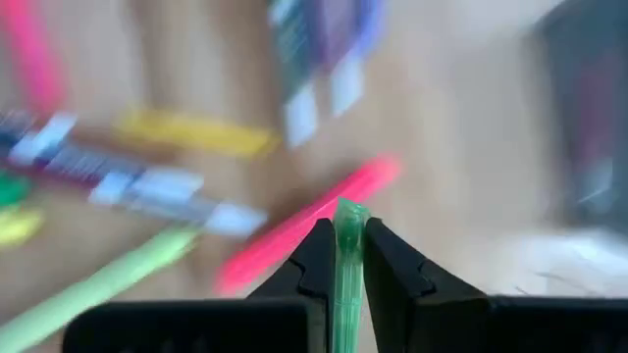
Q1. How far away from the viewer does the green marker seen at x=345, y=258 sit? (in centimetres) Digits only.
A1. 10.2

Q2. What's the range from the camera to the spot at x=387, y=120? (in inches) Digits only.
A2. 8.7

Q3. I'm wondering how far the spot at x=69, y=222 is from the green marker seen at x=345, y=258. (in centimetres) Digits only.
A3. 16.6

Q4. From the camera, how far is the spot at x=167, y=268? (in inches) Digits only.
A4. 7.4

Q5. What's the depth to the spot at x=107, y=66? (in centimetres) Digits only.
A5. 18.2

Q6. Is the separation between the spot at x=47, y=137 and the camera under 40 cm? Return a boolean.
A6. True

